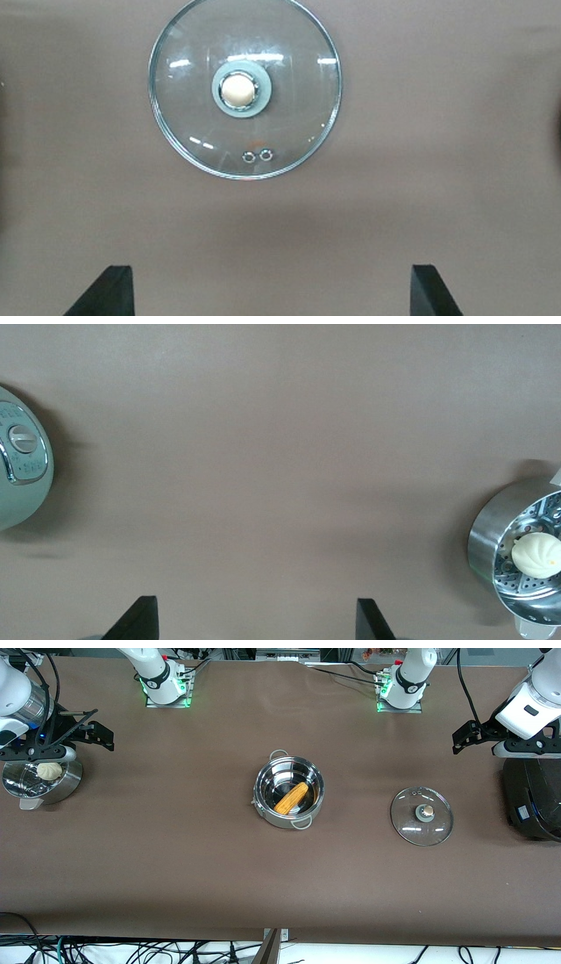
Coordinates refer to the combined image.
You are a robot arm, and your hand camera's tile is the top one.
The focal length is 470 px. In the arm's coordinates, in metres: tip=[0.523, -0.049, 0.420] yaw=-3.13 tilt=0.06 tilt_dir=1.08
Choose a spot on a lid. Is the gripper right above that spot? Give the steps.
Lid: at (190, 80)
Where the gripper would land: (306, 99)
Gap right in the image: about -0.142 m
Gap up in the image: about 0.026 m
Image right, in the arm's axes = (cos(yaw), sin(yaw)) = (cos(-3.13), sin(-3.13)) = (-1.000, -0.012)
Image up, in the arm's axes = (-sin(yaw), cos(yaw)) = (0.012, -1.000)
Move = gap right * image right + gap up * image up = -0.142 * (-1.000, -0.012) + 0.026 * (0.012, -1.000) = (0.142, -0.024) m
New position = tip + move = (0.523, -0.049) + (0.142, -0.024) = (0.665, -0.073) m
Distance to move = sqrt(0.142^2 + (-0.024)^2) = 0.144 m
Lined up (within 0.02 m)? 0.144 >= 0.02, so no
